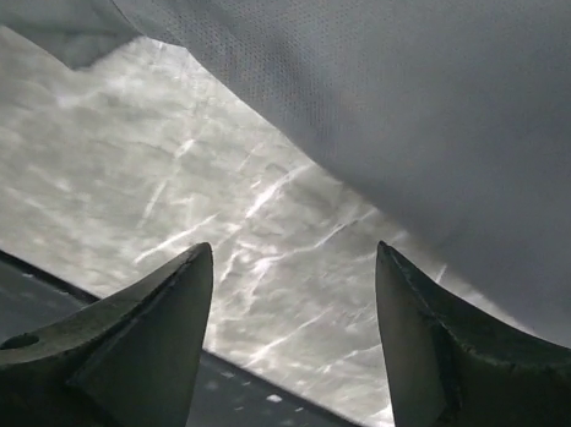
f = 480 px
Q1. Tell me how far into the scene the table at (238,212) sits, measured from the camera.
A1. 199mm

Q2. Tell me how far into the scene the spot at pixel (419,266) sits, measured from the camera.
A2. 189mm

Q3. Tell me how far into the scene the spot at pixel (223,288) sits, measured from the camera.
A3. 219mm

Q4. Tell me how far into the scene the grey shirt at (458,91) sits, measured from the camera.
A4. 155mm

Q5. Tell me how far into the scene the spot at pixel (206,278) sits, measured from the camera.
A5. 142mm

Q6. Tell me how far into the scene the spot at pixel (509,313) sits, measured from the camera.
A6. 188mm

